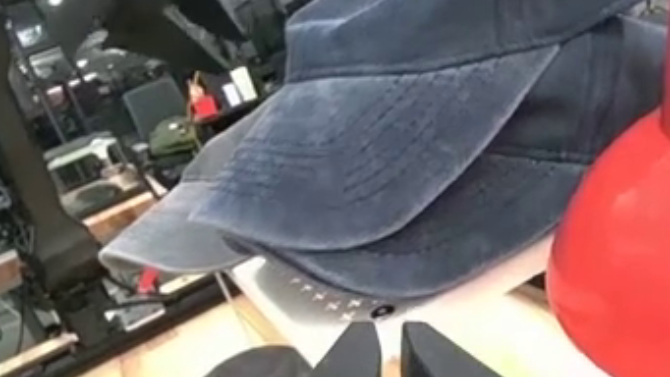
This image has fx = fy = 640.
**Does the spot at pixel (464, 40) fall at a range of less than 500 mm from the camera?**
yes

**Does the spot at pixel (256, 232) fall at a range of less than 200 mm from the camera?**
no

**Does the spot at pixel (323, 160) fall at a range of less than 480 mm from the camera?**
yes

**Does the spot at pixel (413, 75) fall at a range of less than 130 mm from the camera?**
no

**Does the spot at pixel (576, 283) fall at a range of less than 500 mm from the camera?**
yes

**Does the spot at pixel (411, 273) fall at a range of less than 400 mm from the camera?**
yes

